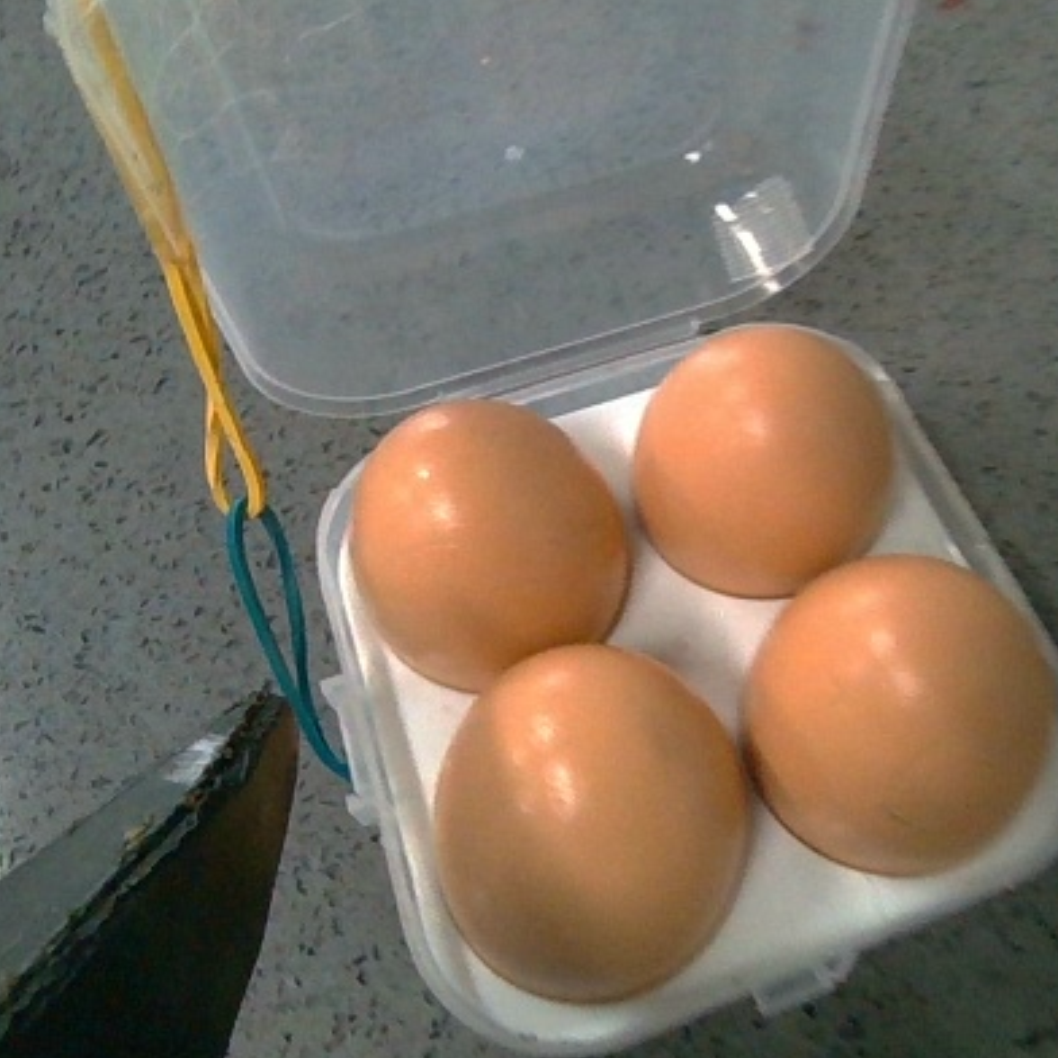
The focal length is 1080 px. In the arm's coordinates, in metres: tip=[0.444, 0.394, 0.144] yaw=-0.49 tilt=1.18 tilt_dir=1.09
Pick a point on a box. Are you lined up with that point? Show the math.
Box: at (657, 1002)
Spot straight below the gripper: (693, 851)
Error right in the image: about -0.005 m
Error up in the image: about -0.013 m
Image right, in the arm's axes = (cos(yaw), sin(yaw)) = (cos(-0.49), sin(-0.49)) = (0.882, -0.471)
Image up, in the arm's axes = (-sin(yaw), cos(yaw)) = (0.471, 0.882)
Move = error right * image right + error up * image up = -0.005 * (0.882, -0.471) + (-0.013) * (0.471, 0.882) = (-0.011, -0.009) m
Target = tip + move = (0.444, 0.394) + (-0.011, -0.009) = (0.433, 0.385) m
Distance to move = sqrt((-0.011)^2 + (-0.009)^2) = 0.014 m
Lined up (within 0.02 m)? 0.014 < 0.02, so yes
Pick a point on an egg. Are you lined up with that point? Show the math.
Egg: at (587, 816)
Spot straight below the gripper: (693, 851)
Error right in the image: about -0.013 m
Error up in the image: about 0.002 m
Image right, in the arm's axes = (cos(yaw), sin(yaw)) = (cos(-0.49), sin(-0.49)) = (0.882, -0.471)
Image up, in the arm's axes = (-sin(yaw), cos(yaw)) = (0.471, 0.882)
Move = error right * image right + error up * image up = -0.013 * (0.882, -0.471) + 0.002 * (0.471, 0.882) = (-0.011, 0.008) m
Target = tip + move = (0.444, 0.394) + (-0.011, 0.008) = (0.433, 0.402) m
Distance to move = sqrt((-0.011)^2 + 0.008^2) = 0.014 m
Lined up (within 0.02 m)? 0.014 < 0.02, so yes
